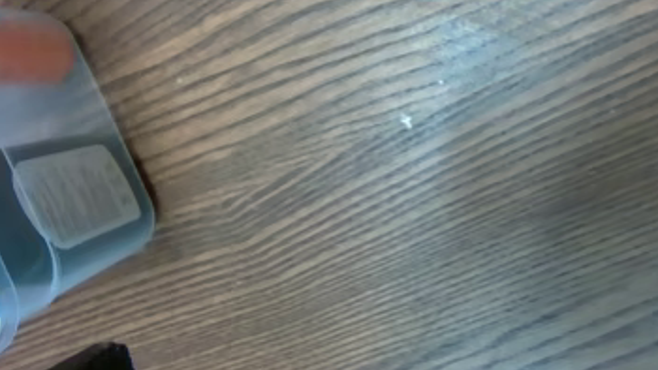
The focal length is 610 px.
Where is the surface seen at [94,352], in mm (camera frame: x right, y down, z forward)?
(-33, 24, 93)

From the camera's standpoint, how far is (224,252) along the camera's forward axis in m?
0.280

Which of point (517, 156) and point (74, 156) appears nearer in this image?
point (517, 156)

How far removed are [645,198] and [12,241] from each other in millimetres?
218

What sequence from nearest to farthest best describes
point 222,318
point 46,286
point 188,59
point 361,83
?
point 46,286 → point 361,83 → point 188,59 → point 222,318

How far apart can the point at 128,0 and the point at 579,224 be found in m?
0.209

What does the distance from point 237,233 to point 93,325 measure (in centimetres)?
9.4

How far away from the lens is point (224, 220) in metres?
0.277

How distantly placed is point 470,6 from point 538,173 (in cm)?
6.9

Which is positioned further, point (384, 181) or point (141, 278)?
point (141, 278)

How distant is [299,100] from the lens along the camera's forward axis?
9.98 inches

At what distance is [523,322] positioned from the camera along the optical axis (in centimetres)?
24.1

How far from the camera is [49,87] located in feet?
0.840

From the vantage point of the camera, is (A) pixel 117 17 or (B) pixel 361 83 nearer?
(B) pixel 361 83

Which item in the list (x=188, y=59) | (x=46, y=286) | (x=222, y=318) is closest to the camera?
(x=46, y=286)

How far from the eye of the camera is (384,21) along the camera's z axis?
0.771ft

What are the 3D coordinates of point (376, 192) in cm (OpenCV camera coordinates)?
(2.0, 0.3, 25.1)

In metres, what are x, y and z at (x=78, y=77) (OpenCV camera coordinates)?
(-0.106, -0.046, 0.273)

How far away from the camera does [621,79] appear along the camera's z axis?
21.0 cm

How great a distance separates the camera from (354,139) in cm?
24.9

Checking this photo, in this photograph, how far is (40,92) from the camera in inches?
9.86

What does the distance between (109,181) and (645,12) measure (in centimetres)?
21.8
